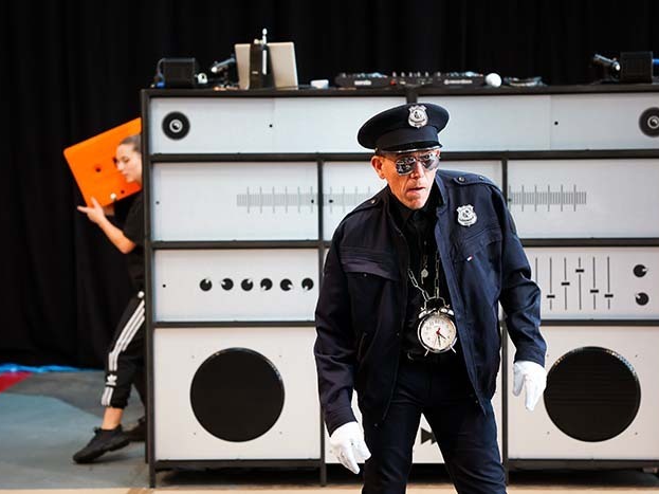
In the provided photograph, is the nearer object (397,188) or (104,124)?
(397,188)

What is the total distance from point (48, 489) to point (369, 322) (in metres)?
2.34

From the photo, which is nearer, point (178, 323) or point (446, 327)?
point (446, 327)

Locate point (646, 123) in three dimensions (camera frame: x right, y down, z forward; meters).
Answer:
(1.29, -0.50, 4.53)

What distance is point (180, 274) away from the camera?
183 inches

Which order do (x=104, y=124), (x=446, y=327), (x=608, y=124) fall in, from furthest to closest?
(x=104, y=124) → (x=608, y=124) → (x=446, y=327)

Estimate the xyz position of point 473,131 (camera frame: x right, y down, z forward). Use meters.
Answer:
(0.59, -0.47, 4.57)

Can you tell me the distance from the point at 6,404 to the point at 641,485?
146 inches

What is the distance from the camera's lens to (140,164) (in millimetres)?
5138

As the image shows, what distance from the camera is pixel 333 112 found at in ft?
15.1

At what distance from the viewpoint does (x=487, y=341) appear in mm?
2926

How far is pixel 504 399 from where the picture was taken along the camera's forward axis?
15.0ft

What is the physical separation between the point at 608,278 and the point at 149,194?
192cm

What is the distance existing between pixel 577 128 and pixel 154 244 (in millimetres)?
1796

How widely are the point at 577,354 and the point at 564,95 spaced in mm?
1061

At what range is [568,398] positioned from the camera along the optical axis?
460 centimetres

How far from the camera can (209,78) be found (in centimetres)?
533

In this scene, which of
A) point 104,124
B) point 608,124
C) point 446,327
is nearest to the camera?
point 446,327

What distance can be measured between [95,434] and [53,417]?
35.8 inches

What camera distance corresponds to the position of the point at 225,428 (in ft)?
15.4

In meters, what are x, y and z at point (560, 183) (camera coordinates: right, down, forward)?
(0.94, -0.26, 4.55)

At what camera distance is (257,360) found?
465 cm

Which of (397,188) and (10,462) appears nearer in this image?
(397,188)
